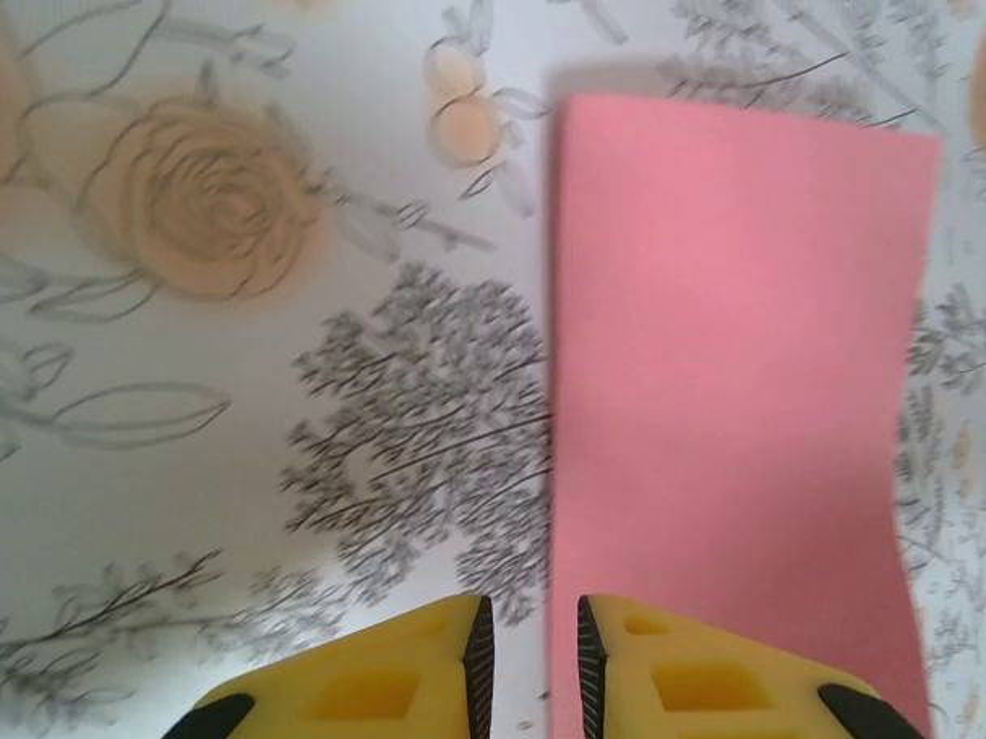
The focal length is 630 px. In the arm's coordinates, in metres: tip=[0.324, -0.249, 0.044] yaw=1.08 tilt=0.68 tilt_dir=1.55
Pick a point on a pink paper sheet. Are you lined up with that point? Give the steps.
Pink paper sheet: at (743, 247)
Going straight down, the gripper lands at: (442, 555)
Offset right in the picture ≈ 0.077 m
Offset up in the picture ≈ 0.057 m
Picture right, in the arm's axes = (cos(yaw), sin(yaw)) = (cos(1.08), sin(1.08)) = (0.471, 0.882)
Picture up, in the arm's axes = (-sin(yaw), cos(yaw)) = (-0.882, 0.471)
Move = offset right × picture right + offset up × picture up = 0.077 × (0.471, 0.882) + 0.057 × (-0.882, 0.471) = (-0.014, 0.095) m
New position = tip + move = (0.324, -0.249) + (-0.014, 0.095) = (0.310, -0.154) m
Length of the move = √((-0.014)² + 0.095²) = 0.096 m
Lined up (within 0.02 m)? 0.096 ≥ 0.02, so no
